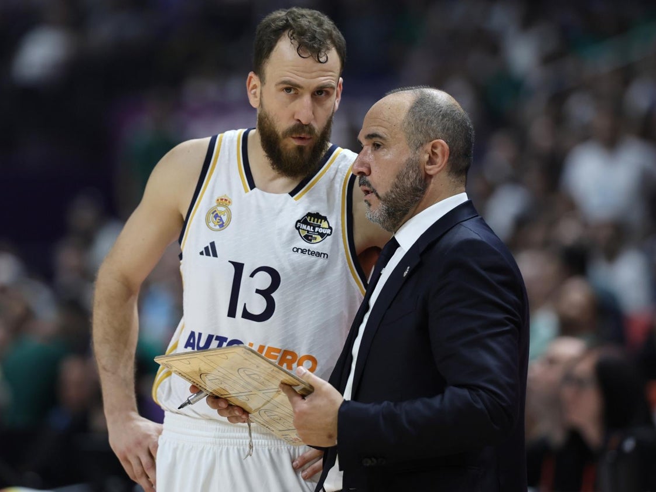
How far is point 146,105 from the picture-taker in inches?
1094

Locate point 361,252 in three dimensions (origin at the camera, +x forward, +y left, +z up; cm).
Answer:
(773, -12, -2)

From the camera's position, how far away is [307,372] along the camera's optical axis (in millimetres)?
6055

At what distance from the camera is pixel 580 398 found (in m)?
11.3

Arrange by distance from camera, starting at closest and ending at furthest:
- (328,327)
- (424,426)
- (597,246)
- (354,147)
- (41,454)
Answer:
(424,426) → (328,327) → (41,454) → (597,246) → (354,147)

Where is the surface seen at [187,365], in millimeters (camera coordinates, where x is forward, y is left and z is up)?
(6505, 432, -367)

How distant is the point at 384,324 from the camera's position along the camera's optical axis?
627cm

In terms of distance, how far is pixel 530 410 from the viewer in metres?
12.9

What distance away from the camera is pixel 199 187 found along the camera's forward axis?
785 cm

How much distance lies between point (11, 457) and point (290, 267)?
7.79 metres

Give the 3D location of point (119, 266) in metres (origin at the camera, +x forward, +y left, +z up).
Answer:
(8.15, 0.80, -0.08)

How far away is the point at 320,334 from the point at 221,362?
4.21ft

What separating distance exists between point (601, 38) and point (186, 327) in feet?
61.4

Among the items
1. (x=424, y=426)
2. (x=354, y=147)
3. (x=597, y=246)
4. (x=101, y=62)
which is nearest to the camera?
(x=424, y=426)

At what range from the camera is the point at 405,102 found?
21.4 feet

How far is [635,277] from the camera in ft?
61.0

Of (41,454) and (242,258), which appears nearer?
(242,258)

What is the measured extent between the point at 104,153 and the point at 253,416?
846 inches

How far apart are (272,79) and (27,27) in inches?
1003

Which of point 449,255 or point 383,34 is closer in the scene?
point 449,255

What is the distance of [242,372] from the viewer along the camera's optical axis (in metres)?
6.28

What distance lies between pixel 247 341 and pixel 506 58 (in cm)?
1955
